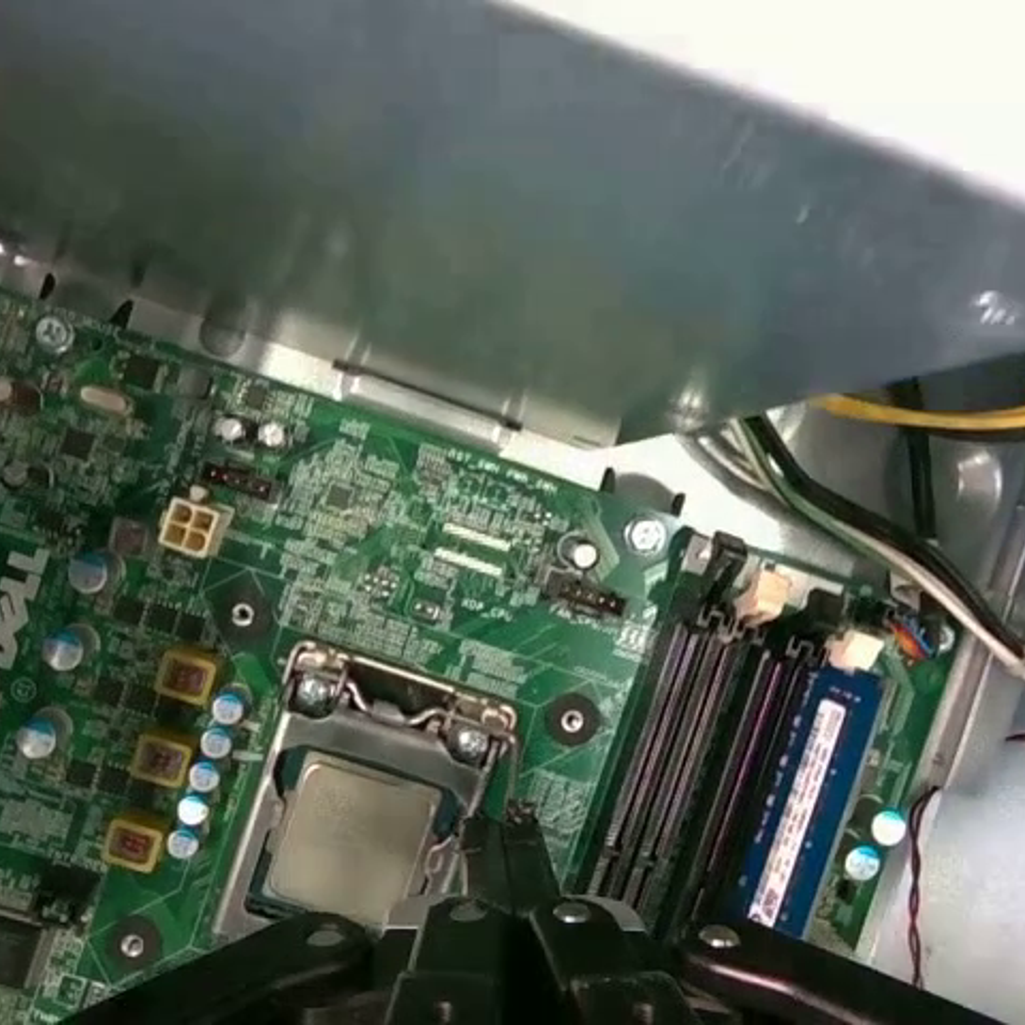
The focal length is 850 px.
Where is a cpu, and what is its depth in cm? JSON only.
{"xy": [349, 829], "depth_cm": 17.9}
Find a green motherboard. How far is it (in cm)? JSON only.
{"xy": [5, 643], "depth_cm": 17.8}
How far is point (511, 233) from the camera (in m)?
0.073
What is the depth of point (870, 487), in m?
0.201
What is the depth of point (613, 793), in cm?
18.6
